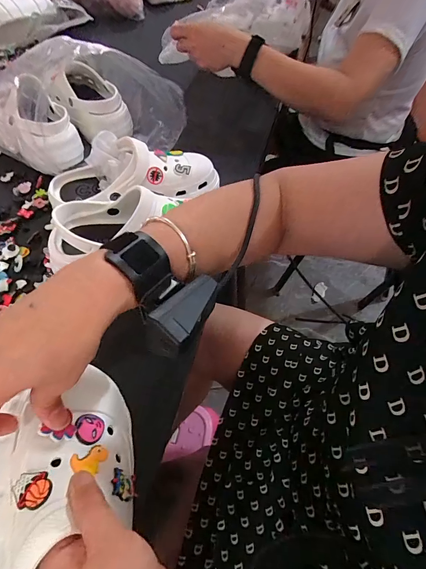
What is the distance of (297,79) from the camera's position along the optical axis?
59.3cm

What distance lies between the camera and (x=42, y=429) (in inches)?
9.98

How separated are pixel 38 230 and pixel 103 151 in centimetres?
17.3

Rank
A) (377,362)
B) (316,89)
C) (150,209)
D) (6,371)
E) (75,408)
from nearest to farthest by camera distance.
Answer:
(6,371) < (377,362) < (75,408) < (150,209) < (316,89)

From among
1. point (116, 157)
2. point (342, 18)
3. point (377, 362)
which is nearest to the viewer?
point (377, 362)

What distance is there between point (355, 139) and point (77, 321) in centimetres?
94.9

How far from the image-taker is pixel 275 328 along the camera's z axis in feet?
2.047

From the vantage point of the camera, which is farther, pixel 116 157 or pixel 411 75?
pixel 411 75

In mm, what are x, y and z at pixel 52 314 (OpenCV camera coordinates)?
(-99, 18, 205)

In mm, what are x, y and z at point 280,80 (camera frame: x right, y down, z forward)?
(120, -363, 590)

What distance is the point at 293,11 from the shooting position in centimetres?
83.1

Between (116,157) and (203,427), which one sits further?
(203,427)

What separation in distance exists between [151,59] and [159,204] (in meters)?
0.944

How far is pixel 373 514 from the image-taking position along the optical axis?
0.806ft

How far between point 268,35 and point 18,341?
940 millimetres

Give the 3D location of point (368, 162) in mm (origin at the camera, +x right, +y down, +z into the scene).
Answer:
(137, -108, 292)

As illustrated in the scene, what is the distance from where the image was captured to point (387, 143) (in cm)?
90.0

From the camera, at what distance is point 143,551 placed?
212 millimetres

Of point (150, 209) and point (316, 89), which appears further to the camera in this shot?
point (316, 89)

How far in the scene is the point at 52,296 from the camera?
20.9 centimetres

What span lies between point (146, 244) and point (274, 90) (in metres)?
0.522

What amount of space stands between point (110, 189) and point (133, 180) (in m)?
0.035

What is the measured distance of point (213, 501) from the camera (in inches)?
20.65
